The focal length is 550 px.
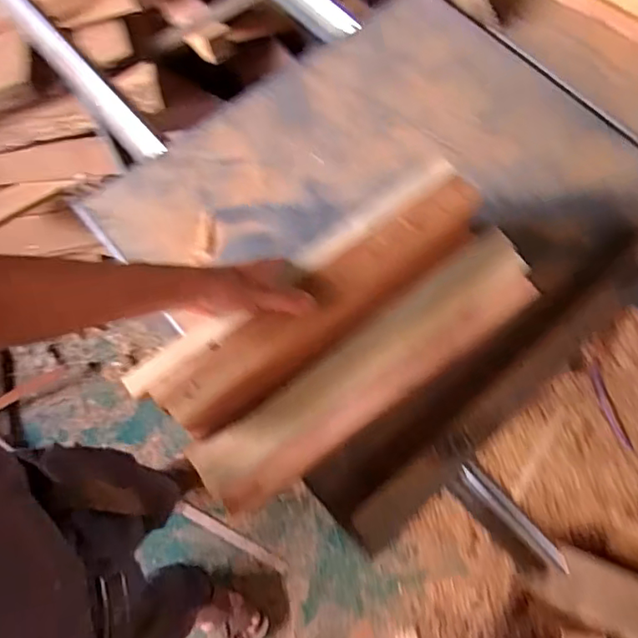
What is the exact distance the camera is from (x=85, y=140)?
1.436m

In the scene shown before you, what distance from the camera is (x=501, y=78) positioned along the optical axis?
2.909 ft

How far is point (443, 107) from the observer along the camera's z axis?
865 millimetres

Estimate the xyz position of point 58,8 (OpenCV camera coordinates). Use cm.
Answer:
(-68.0, -80.8, 142.9)

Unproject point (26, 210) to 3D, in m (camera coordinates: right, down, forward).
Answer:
(-0.822, -0.304, 1.541)

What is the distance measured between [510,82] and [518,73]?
0.021m

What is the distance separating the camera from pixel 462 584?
50.57 inches

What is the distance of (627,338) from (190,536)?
50.39 inches

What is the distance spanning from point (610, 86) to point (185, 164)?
76.0 cm

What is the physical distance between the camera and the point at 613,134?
2.789 feet

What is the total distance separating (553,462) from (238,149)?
3.565 ft

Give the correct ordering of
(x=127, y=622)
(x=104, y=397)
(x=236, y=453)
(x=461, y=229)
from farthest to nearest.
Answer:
1. (x=104, y=397)
2. (x=461, y=229)
3. (x=236, y=453)
4. (x=127, y=622)

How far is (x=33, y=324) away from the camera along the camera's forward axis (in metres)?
0.471

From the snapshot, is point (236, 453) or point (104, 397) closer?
point (236, 453)

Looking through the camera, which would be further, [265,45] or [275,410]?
[265,45]

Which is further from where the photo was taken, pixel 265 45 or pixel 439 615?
pixel 265 45

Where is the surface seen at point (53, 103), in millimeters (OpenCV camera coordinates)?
(-668, -544, 1381)

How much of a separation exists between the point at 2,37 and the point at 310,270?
131.6cm

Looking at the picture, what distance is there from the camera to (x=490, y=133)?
33.60 inches

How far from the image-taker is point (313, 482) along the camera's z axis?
0.664 meters

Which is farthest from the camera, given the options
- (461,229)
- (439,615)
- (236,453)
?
(439,615)

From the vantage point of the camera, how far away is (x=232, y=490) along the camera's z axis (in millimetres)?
593

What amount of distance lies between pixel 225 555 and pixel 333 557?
0.263m
